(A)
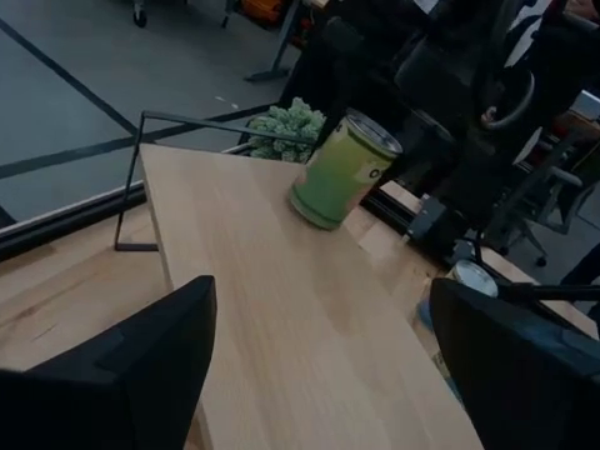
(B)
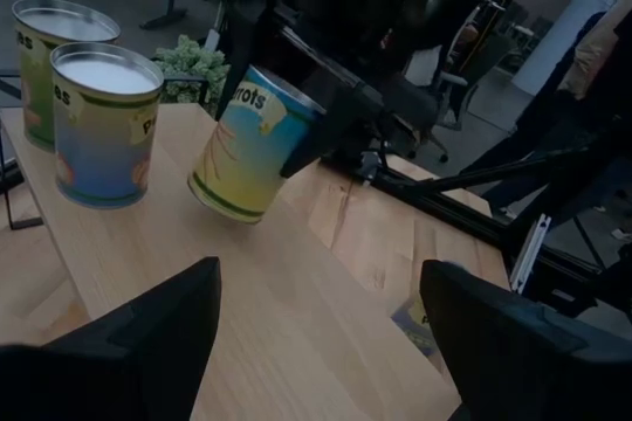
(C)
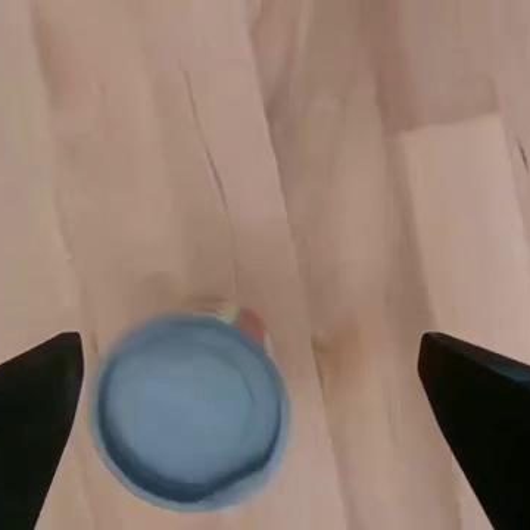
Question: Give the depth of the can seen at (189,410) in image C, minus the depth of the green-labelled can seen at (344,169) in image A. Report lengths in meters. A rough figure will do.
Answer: -0.22 m

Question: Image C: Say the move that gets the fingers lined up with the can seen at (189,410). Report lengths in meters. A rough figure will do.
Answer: 0.02 m to the left, 0.04 m down

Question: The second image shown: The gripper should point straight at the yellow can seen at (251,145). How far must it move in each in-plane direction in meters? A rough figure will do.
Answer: 0.04 m to the left, 0.01 m up

